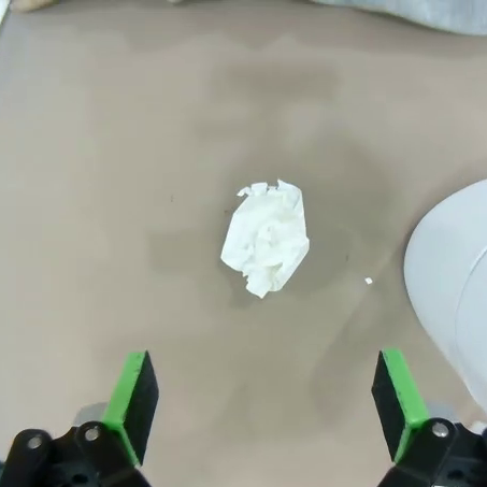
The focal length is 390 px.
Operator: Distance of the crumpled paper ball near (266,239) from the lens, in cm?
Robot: 23.7 cm
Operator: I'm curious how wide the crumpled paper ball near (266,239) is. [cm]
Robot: 5.2 cm
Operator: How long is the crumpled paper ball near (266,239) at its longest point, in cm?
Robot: 7.4 cm
